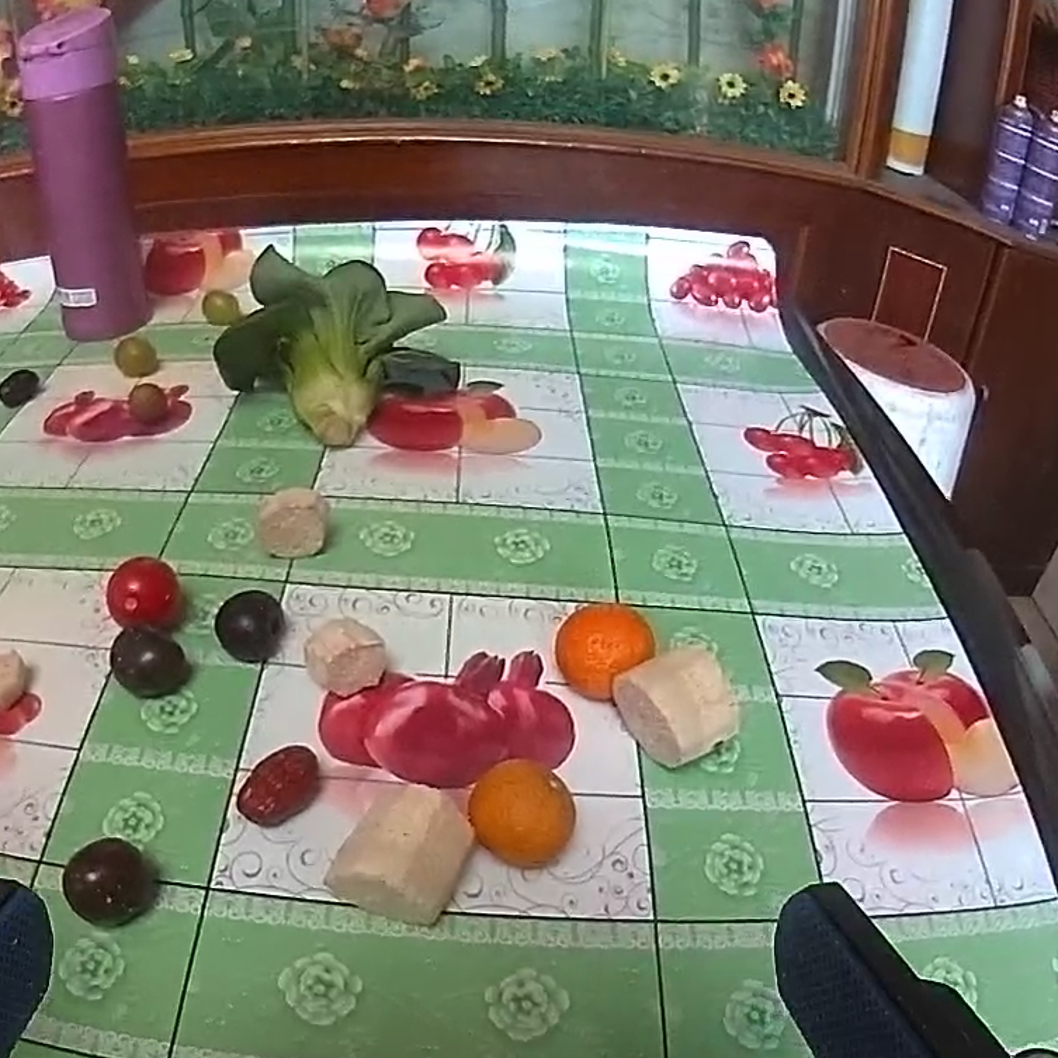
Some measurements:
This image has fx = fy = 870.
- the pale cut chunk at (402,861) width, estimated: 3.3 centimeters
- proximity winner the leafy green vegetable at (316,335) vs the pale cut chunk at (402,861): the pale cut chunk
